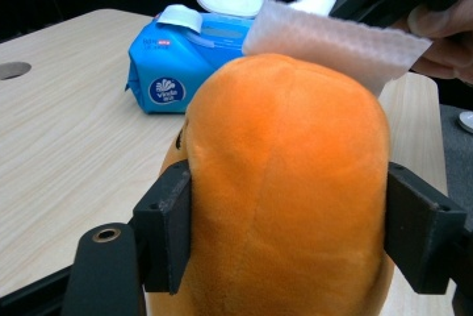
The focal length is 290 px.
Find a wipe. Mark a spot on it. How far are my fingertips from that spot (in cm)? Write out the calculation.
Where the fingertips would meet: at (284, 174), depth ≈ 11.2 cm
Wipe: at (373, 54), depth ≈ 10.7 cm
Ahead = object depth - fingertip depth = 10.7 - 11.2 = -0.5 cm
Right of the fingertips ≈ 3.3 cm
Down from the fingertips ≈ -4.5 cm
Total distance = sqrt(ahead^2 + right^2 + down^2) = sqrt((-0.5)^2 + 3.3^2 + (-4.5)^2) = 5.6 cm
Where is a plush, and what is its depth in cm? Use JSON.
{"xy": [283, 141], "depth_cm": 7.6}
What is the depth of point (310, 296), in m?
0.076
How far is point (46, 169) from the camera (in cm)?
24.2
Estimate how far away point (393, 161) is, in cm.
26.9
